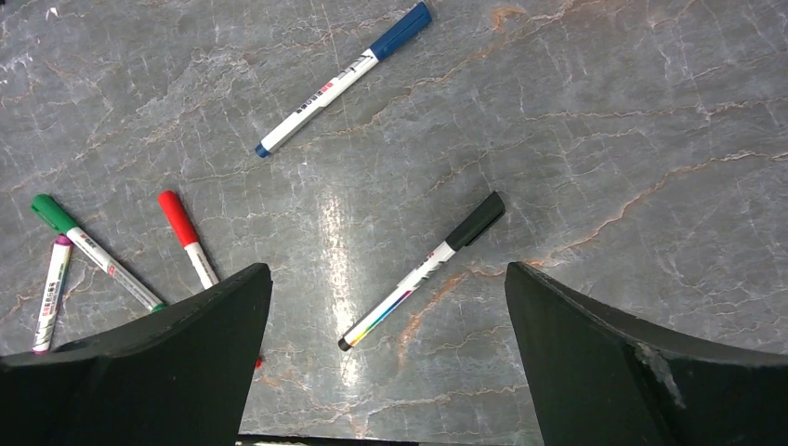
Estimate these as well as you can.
Query: Looking through the wrist camera, on which side of the gripper would you not find the small green cap @ x=45, y=206: left or right?
Result: right
Query: Which way should a wrist camera swing, right or left, to re-center its view from the blue-capped marker @ x=285, y=130 to the small green cap @ x=45, y=206?
Result: left
Query: If the image were rotated 180 degrees, which side of the white marker @ x=491, y=209 would the blue-capped marker @ x=285, y=130 be on, left or right?
Result: right
Query: Ranked by vertical place in the image, with rank 1 nearest the top edge, which of the white marker @ x=491, y=209 or the blue-capped marker @ x=285, y=130 has the lower-numbered rank?
Result: the blue-capped marker
